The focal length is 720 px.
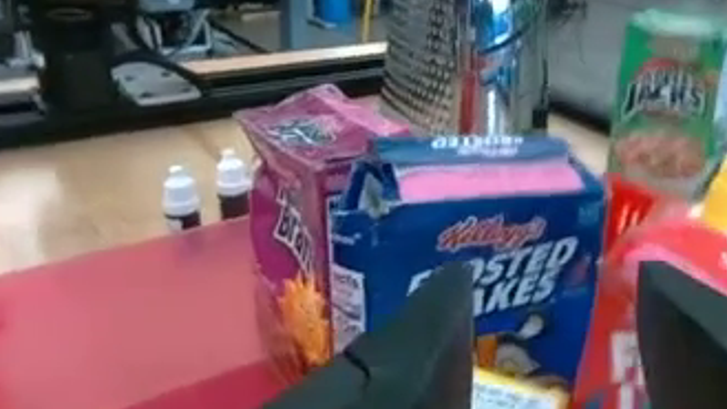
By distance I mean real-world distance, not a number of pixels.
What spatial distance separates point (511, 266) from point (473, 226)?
1.4 cm

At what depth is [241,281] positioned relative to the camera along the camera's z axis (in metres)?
0.32

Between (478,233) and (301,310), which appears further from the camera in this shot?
(301,310)

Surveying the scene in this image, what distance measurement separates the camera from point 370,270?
18.9 centimetres

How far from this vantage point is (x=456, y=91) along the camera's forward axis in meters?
0.51

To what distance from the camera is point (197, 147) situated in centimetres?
54.3

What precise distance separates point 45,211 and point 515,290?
342 mm

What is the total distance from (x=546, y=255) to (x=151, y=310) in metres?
0.19

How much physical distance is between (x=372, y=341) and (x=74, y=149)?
0.49 metres

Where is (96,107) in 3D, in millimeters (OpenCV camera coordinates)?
(-195, -73, 565)

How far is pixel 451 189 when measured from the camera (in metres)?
0.18

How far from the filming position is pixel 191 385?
308mm

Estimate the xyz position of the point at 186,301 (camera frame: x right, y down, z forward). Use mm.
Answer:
(-71, 40, 313)

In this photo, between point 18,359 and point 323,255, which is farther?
point 18,359

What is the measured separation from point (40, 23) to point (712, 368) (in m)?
0.55

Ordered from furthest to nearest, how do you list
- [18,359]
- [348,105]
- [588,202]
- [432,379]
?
[18,359], [348,105], [588,202], [432,379]

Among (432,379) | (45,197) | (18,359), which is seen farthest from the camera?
(45,197)

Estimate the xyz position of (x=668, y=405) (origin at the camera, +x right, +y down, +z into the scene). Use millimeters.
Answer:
(39, 26, 87)

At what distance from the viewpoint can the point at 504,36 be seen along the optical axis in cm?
47.9

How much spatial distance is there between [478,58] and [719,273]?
36.4cm

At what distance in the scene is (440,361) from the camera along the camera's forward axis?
74mm

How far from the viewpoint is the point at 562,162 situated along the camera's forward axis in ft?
0.61

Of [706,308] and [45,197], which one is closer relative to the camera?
[706,308]
